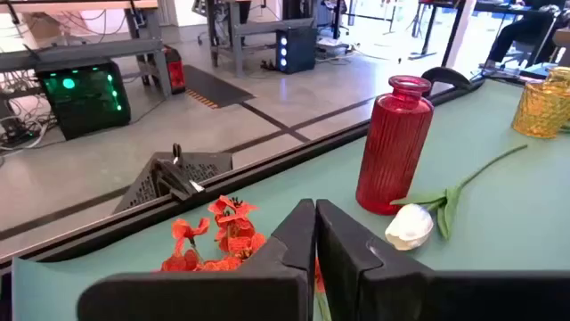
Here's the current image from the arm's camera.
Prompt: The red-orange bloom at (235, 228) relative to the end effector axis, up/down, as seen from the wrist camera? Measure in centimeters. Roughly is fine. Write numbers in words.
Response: Down: six centimetres.

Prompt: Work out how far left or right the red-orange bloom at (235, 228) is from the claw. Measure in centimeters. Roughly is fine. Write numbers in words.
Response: Left: five centimetres.

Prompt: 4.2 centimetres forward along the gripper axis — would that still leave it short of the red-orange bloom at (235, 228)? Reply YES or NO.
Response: YES.

